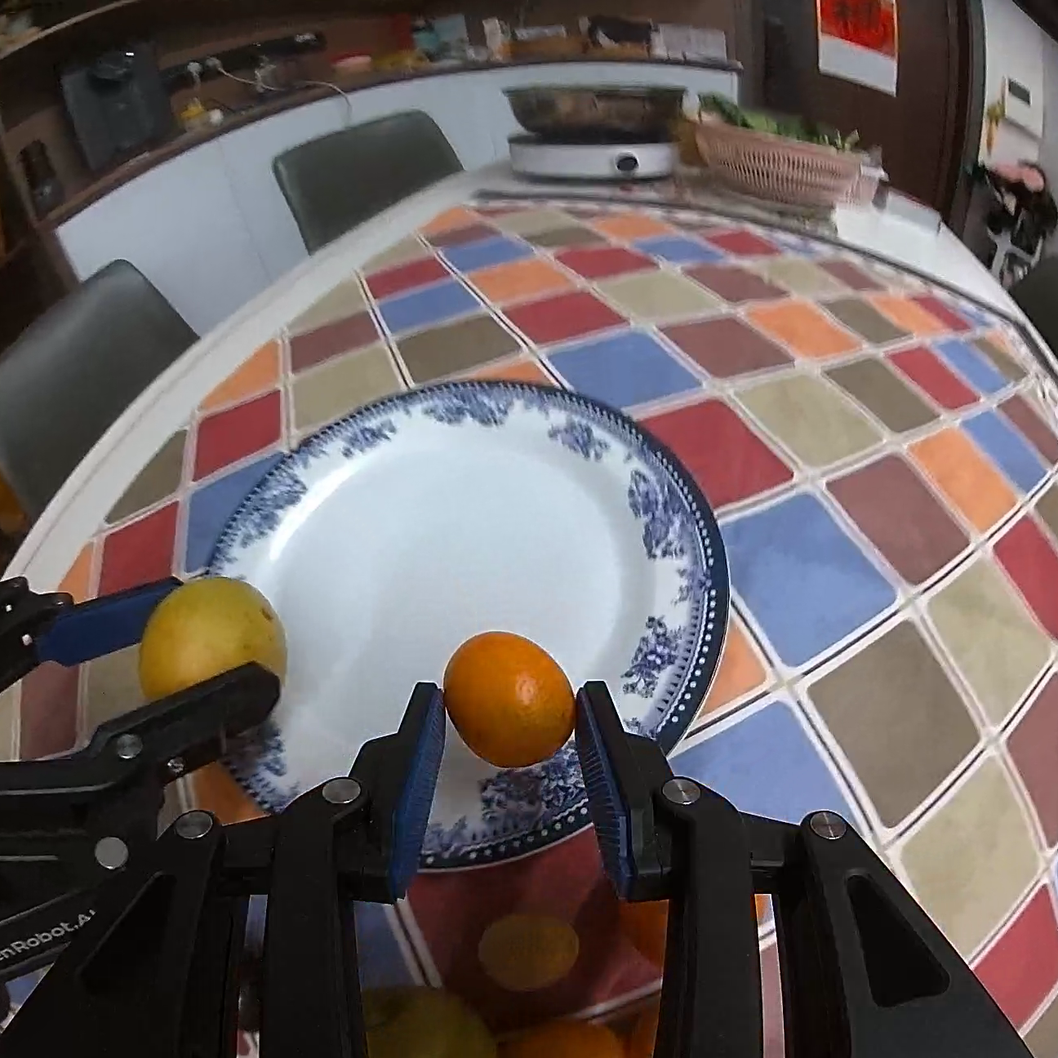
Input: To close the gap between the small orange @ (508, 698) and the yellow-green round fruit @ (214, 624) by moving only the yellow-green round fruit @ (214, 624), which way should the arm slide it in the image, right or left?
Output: right
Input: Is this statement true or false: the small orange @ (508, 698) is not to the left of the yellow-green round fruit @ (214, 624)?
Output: true
